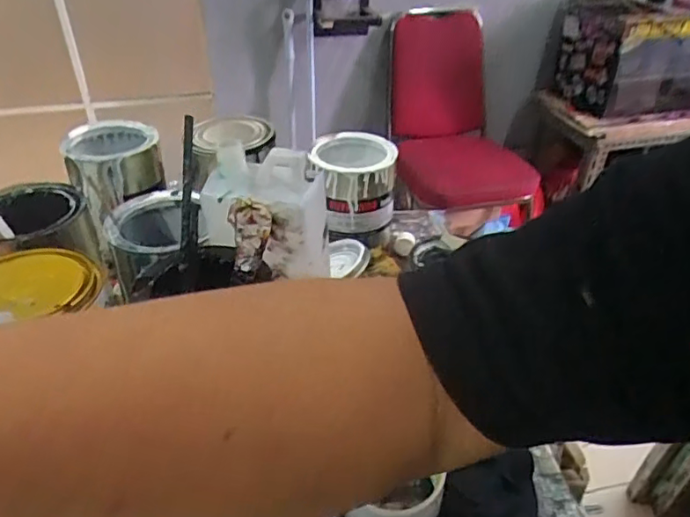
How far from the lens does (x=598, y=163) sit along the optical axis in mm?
2004

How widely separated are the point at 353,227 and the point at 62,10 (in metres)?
1.473

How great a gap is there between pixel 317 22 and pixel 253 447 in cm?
163.4

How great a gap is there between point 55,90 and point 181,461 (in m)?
1.936

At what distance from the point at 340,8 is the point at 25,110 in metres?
1.069

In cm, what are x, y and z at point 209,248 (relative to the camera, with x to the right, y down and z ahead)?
(-11.7, -0.9, 48.9)

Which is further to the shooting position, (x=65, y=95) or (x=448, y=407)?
(x=65, y=95)

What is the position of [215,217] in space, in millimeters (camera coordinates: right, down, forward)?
(-109, -34, 475)

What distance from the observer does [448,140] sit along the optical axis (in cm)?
192.4

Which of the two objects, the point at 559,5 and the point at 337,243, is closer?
the point at 337,243

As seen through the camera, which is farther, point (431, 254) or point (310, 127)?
point (310, 127)

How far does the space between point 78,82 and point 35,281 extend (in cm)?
158.3

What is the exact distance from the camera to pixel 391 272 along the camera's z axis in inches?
24.34

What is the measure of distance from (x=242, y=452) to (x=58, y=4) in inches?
74.09

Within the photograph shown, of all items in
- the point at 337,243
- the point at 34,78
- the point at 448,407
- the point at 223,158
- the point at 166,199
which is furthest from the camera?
the point at 34,78

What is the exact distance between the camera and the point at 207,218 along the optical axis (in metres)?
0.478

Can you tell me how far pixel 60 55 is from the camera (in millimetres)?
1705

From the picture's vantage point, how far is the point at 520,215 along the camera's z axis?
2.140 m

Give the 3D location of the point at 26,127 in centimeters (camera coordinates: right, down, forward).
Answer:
(-105.7, -43.4, 187.5)

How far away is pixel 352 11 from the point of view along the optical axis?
157.0cm

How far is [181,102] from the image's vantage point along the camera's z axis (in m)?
1.740

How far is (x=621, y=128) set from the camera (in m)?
1.927

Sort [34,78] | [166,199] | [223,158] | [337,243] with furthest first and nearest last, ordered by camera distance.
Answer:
[34,78]
[337,243]
[166,199]
[223,158]
